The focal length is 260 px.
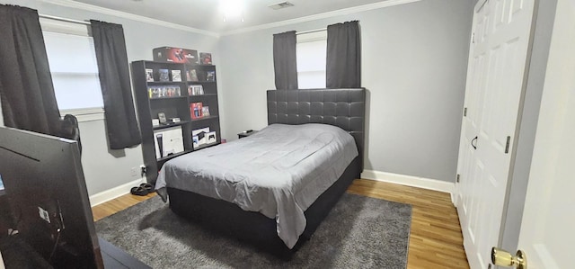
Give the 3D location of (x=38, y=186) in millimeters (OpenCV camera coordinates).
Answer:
(-719, 150, 742)

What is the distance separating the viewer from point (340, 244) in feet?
7.48

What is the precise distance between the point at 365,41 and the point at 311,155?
187 cm

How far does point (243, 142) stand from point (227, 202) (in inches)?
46.2

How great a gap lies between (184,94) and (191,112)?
1.17ft

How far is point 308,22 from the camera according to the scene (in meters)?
3.84

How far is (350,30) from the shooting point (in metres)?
3.45

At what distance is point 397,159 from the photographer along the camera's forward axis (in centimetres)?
357

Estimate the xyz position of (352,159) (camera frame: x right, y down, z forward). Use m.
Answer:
(0.86, 0.33, 3.41)

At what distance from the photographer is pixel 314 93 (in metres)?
3.85

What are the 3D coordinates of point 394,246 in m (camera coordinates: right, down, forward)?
(0.94, 0.97, 2.25)

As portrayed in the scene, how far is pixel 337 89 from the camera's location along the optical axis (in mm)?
3656

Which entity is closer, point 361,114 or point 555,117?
point 555,117

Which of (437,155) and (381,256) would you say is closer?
(381,256)

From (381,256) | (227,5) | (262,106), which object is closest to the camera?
(381,256)

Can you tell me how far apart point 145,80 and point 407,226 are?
3.60 m

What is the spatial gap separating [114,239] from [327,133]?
2528 mm

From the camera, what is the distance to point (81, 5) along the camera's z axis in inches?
116

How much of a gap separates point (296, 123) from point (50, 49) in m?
3.10

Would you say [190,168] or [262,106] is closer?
[190,168]

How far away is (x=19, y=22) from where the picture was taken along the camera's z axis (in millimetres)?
2492

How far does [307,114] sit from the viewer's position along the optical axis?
3.96 metres

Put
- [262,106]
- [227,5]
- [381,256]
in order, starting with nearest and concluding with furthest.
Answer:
[381,256] < [227,5] < [262,106]
